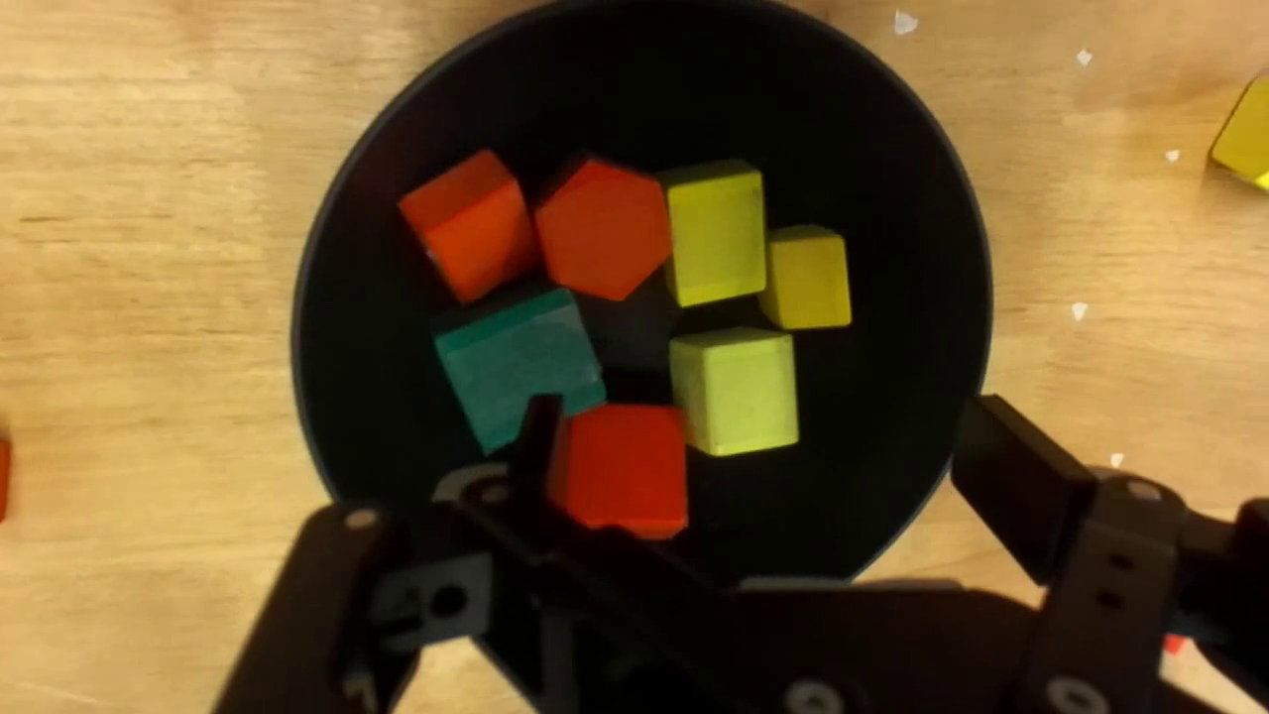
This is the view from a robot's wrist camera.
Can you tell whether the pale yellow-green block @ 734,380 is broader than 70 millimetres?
no
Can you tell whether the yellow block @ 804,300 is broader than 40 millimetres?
no
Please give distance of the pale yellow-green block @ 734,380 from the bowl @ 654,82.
approx. 8.6 centimetres
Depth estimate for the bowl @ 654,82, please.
approx. 19.1 centimetres
